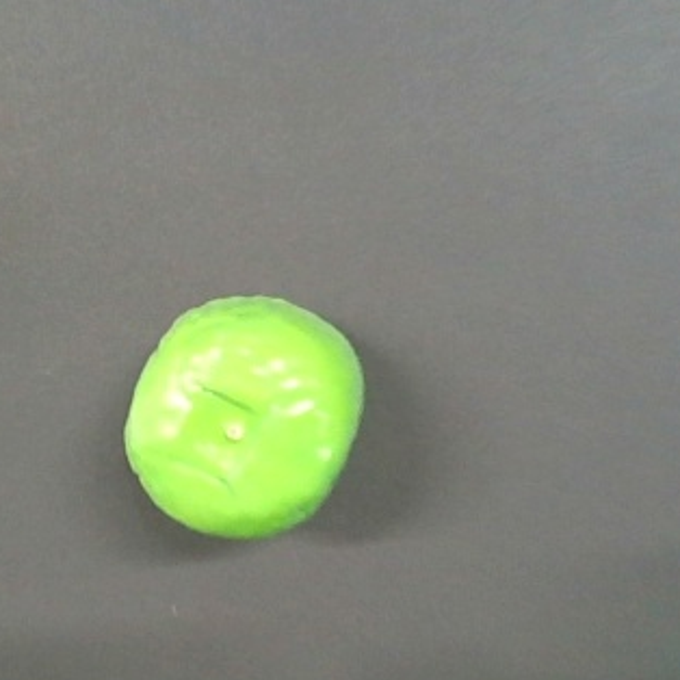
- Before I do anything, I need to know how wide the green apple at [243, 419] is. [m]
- 0.064 m wide.
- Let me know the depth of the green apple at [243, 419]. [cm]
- Depth: 23.0 cm.
